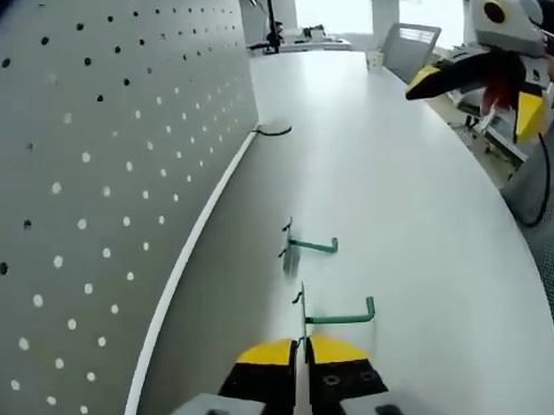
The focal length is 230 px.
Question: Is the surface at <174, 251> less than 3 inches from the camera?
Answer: no

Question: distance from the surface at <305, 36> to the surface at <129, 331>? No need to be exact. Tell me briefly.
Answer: My estimate is 159 inches.

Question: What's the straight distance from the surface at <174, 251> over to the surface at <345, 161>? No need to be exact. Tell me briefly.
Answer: Close to 8 inches.

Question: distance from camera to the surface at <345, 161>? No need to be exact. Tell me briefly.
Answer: About 11 inches from the camera.

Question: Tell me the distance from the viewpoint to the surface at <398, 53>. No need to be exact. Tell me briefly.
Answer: Looks like 32 inches.

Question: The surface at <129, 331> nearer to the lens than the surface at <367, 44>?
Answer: yes

